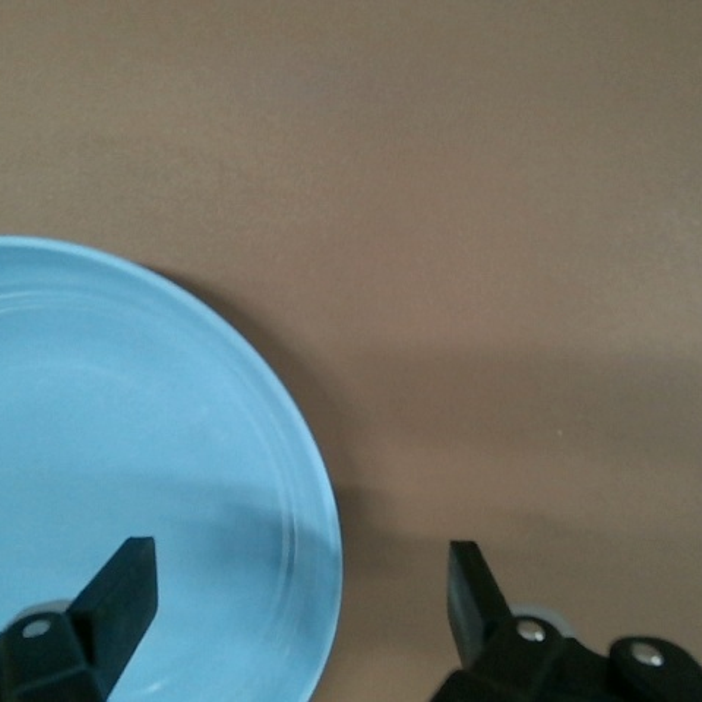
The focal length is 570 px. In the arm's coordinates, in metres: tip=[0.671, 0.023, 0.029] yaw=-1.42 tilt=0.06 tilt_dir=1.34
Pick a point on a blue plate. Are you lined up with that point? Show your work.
Blue plate: pixel (69, 408)
Where the gripper would land: (313, 534)
Error right in the picture ≈ -0.082 m
Error up in the picture ≈ 0.040 m
Picture right, in the arm's axes = (cos(yaw), sin(yaw)) = (cos(-1.42), sin(-1.42)) = (0.150, -0.989)
Picture up, in the arm's axes = (-sin(yaw), cos(yaw)) = (0.989, 0.150)
Move = error right × picture right + error up × picture up = -0.082 × (0.150, -0.989) + 0.040 × (0.989, 0.150) = (0.027, 0.087) m
New position = tip + move = (0.671, 0.023) + (0.027, 0.087) = (0.698, 0.110) m
Length of the move = √(0.027² + 0.087²) = 0.091 m
Lined up (within 0.02 m)? 0.091 ≥ 0.02, so no
